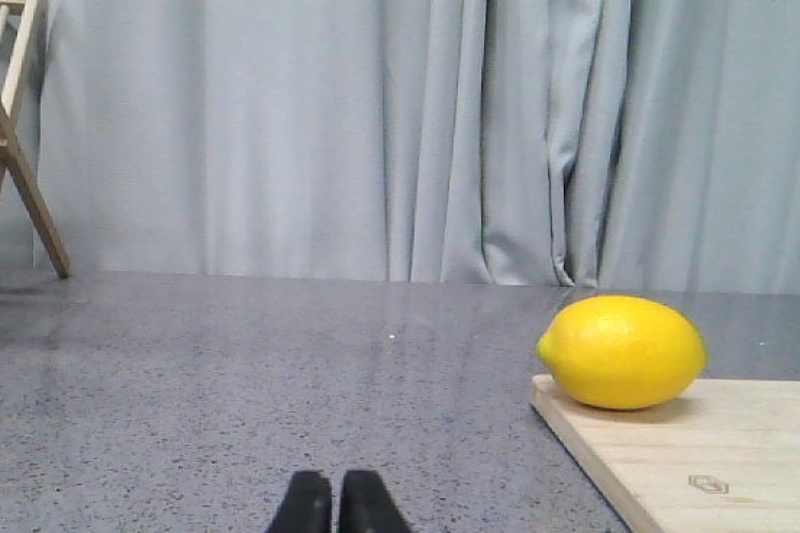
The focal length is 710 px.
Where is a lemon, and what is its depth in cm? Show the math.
Pixel: (618, 351)
Edges: (621, 296), (621, 409)
Apparent size = 409 − 296 = 113 px
Real size ≈ 6.3 cm
Depth = focal length × real size ÷ apparent size = 710 × 6.3 ÷ 113 = 39.6 cm
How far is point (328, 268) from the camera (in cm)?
78.1
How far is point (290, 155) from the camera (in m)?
0.750
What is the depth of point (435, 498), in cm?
34.5
